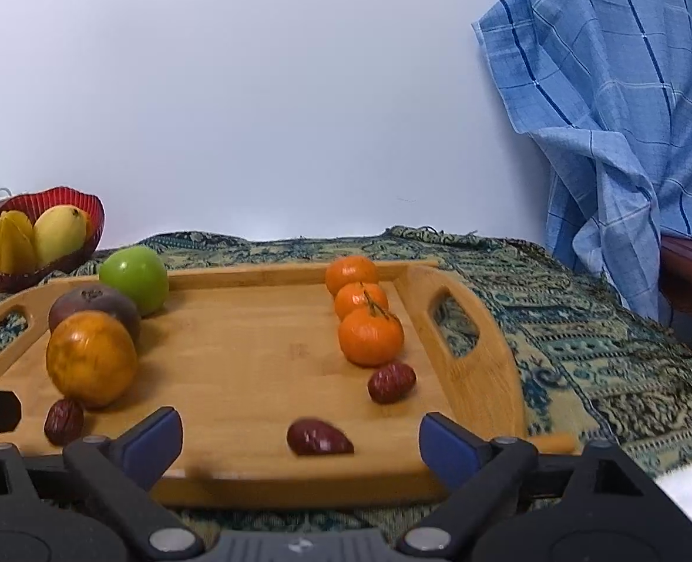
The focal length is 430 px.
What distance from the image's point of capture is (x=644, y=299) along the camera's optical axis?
522 millimetres

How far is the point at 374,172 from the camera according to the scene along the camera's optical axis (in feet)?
2.433

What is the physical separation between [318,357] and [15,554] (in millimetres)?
238

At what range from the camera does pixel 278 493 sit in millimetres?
159

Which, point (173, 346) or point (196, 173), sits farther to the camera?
point (196, 173)

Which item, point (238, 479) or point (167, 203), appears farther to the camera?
point (167, 203)

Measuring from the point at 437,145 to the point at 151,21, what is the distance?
0.553 meters

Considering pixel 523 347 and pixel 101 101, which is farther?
pixel 101 101

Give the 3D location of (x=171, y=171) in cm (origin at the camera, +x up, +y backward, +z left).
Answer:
(19.7, -71.0, 30.1)

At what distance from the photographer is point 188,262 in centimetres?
51.9

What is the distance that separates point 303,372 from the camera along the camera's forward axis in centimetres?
25.7

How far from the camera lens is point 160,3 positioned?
2.017 feet

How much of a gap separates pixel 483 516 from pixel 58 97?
0.891m

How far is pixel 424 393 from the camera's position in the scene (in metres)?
0.236

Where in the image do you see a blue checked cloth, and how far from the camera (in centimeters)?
[631, 128], 56.4 centimeters

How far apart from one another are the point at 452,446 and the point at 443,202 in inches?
27.39

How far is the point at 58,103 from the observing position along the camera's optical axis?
646 mm

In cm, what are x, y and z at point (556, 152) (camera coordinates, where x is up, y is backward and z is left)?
(22.6, -68.3, -37.1)
